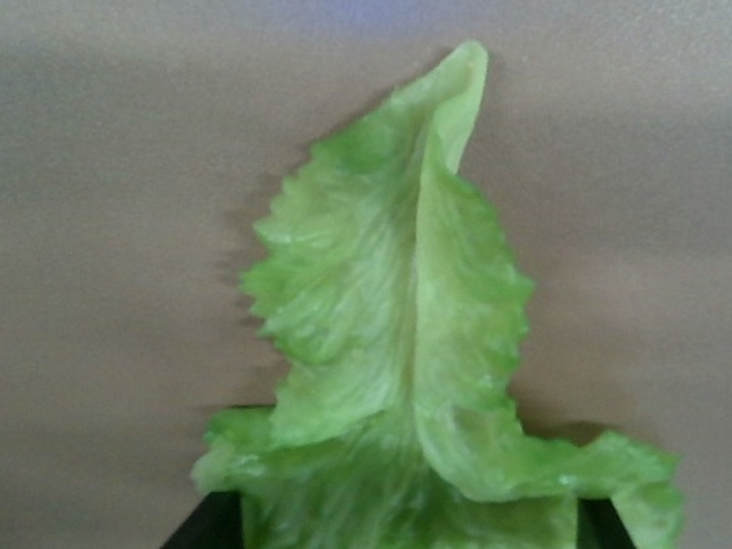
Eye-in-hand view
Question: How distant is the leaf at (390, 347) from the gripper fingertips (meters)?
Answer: 0.052

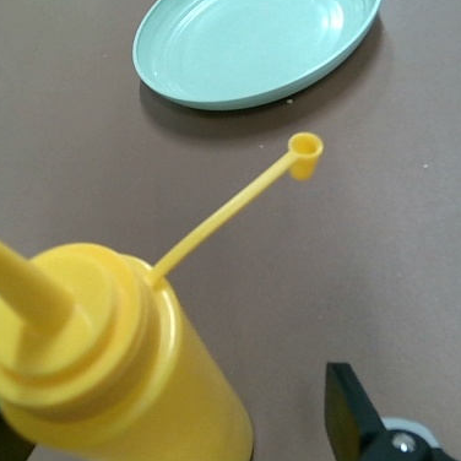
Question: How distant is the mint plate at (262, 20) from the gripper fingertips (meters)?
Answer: 0.307

